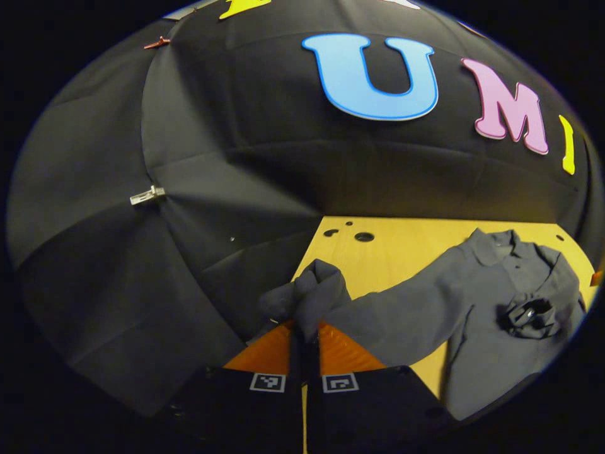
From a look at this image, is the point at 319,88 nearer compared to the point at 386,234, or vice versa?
the point at 319,88

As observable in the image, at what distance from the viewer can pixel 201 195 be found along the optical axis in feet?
1.660

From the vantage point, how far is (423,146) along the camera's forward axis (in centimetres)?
40.6

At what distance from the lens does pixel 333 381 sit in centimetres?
6.0

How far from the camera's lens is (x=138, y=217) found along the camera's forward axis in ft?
1.247

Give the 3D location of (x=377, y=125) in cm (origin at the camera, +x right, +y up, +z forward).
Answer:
(17.7, 27.7, 40.2)

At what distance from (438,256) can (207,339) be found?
710 mm

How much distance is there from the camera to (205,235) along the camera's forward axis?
1.747ft

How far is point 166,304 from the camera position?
16.69 inches

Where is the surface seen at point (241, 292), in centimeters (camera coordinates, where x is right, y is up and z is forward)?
(-20.4, -24.4, 61.5)

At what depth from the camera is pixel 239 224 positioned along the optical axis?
1.900ft

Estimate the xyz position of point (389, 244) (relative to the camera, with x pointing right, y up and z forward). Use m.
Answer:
(0.219, -0.048, 0.470)

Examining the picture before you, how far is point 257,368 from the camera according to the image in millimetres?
72

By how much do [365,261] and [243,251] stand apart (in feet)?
1.210

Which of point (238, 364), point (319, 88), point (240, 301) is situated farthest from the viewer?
point (240, 301)

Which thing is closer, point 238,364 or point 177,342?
point 238,364

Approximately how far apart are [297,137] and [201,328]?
27.00 inches

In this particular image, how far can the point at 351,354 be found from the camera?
3.38 inches

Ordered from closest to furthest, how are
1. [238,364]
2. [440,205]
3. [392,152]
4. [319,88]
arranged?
[238,364] < [319,88] < [392,152] < [440,205]

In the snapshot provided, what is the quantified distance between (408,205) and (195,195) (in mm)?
616

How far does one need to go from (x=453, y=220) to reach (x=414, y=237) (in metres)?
0.209

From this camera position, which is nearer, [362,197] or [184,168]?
[184,168]

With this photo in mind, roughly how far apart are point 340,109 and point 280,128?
0.517 ft
